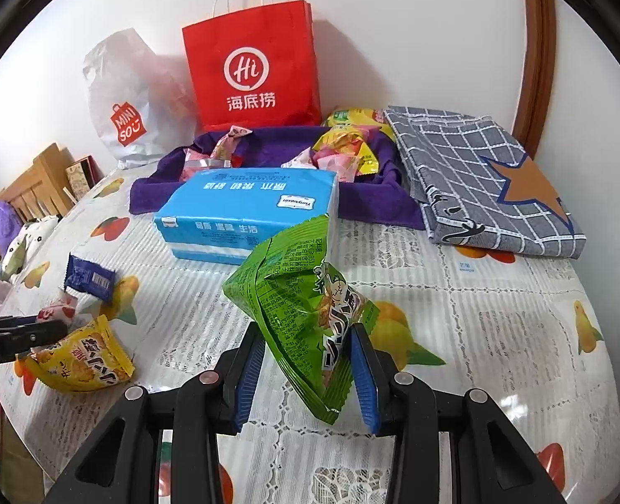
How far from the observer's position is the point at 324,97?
1.521 ft

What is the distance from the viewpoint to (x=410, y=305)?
0.611 ft

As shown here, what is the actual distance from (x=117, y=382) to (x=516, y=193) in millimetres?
484

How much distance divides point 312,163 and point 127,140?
42.4 centimetres

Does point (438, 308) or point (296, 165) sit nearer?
point (438, 308)

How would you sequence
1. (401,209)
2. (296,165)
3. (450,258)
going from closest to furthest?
(450,258) → (401,209) → (296,165)

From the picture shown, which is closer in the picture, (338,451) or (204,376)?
(204,376)

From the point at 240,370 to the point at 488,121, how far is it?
52.3 cm

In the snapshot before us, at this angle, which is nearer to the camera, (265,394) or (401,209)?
(265,394)

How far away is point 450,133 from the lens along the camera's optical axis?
37.1 centimetres

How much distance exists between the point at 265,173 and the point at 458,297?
0.662 feet

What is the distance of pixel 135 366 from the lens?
0.148 metres

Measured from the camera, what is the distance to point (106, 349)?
137 millimetres

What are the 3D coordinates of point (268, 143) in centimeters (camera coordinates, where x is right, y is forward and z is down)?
(-7.2, 42.2, -19.3)

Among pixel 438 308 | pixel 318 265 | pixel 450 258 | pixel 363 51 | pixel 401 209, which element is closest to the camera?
pixel 318 265

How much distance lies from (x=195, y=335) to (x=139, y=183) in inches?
10.30

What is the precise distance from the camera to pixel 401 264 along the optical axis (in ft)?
0.715

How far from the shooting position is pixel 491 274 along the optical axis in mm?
201

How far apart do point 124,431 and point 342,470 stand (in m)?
0.120

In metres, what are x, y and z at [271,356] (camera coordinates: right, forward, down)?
(-0.025, 0.159, 0.069)

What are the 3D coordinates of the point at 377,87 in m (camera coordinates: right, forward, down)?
(0.137, 0.429, -0.336)

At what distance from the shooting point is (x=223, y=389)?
6.9cm

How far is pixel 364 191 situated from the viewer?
0.810 feet
